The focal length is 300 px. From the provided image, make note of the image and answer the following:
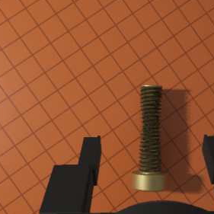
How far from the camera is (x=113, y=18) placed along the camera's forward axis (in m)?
0.270

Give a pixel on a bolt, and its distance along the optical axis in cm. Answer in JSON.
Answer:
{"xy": [151, 145], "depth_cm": 24.0}

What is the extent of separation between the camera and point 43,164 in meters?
0.266

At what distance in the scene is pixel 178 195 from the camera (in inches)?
10.18

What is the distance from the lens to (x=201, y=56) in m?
0.264

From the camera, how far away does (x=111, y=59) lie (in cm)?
26.8

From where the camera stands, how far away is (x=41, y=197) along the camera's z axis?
0.264m

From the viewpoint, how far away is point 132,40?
0.268 meters
